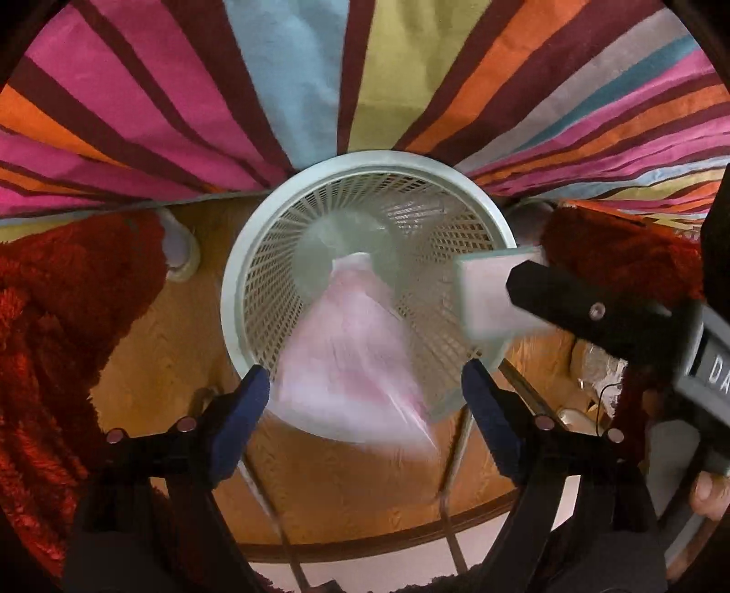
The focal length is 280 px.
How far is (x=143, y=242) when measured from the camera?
0.198 m

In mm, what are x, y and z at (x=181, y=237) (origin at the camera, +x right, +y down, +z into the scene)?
(-251, -81, 318)

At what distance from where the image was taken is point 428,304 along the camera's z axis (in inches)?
14.30

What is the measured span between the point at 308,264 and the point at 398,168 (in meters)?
0.244

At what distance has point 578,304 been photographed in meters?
0.069

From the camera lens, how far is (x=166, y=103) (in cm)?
6.5

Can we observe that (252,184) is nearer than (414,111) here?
No

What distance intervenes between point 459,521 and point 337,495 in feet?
1.578

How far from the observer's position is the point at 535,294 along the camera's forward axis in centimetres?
8.4

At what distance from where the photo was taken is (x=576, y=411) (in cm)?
62.9

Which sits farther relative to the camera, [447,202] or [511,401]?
[447,202]

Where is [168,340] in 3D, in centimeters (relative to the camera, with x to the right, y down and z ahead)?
(-34.8, 7.8, 40.4)

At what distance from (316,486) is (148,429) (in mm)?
418

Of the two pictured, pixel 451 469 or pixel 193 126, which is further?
pixel 451 469

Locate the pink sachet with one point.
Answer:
[351,360]

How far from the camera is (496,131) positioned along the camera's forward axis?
11.5 cm

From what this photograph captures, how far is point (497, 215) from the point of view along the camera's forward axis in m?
0.205

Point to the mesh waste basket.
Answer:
(255, 255)

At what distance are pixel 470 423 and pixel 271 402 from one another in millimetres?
512
